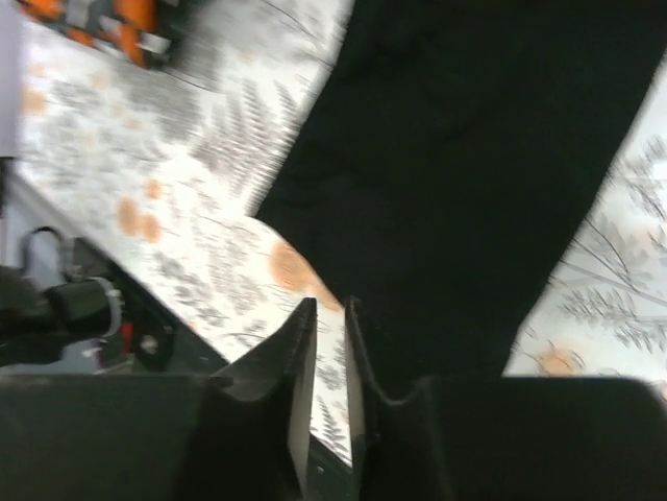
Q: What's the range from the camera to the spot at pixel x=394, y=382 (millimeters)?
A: approx. 75mm
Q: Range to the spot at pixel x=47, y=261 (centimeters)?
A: approx. 54.2cm
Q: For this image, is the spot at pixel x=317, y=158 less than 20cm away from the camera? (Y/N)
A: N
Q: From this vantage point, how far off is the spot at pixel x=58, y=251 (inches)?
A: approx. 20.1in
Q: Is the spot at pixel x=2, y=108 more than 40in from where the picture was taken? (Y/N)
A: N
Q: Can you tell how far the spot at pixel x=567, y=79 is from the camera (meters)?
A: approx. 0.193m
